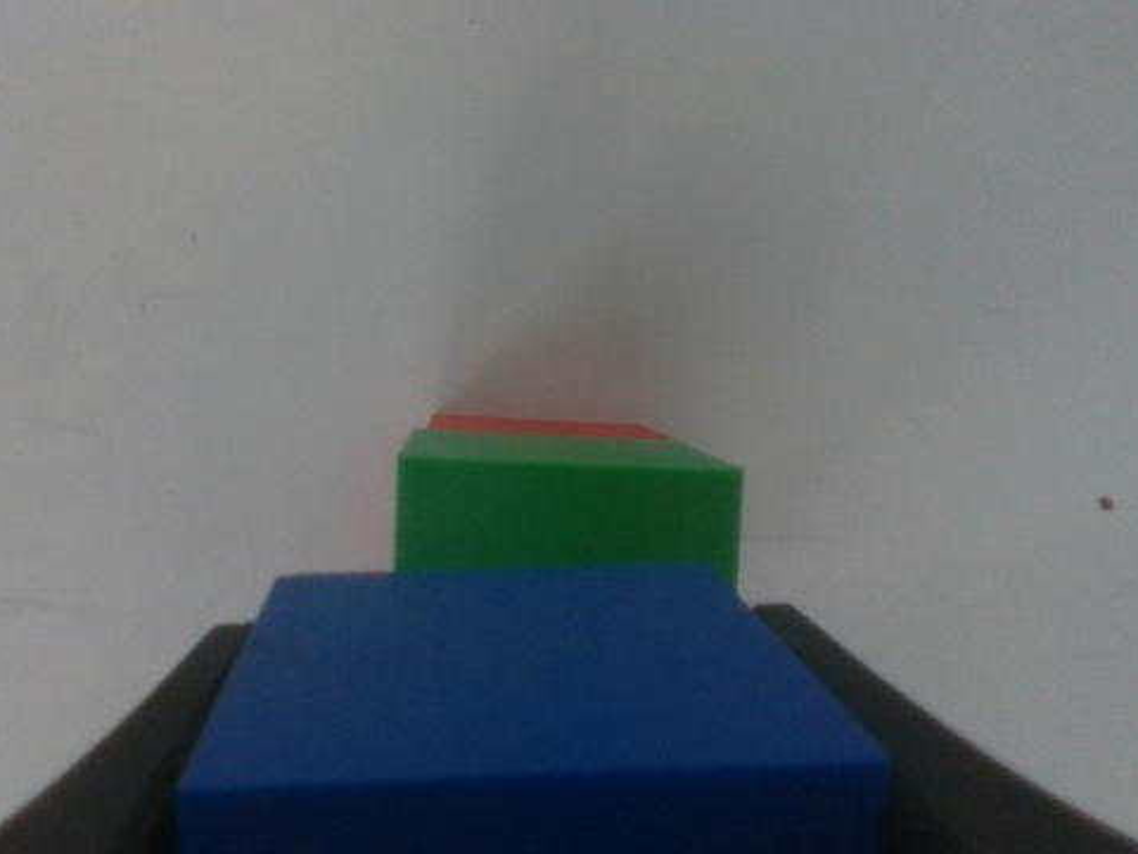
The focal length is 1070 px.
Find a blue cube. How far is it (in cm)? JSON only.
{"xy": [565, 710], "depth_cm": 11.1}
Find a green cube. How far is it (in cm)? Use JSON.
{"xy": [522, 501], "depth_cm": 17.9}
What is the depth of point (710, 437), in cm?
26.2
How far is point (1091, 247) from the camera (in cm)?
26.6
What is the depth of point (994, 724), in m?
0.268
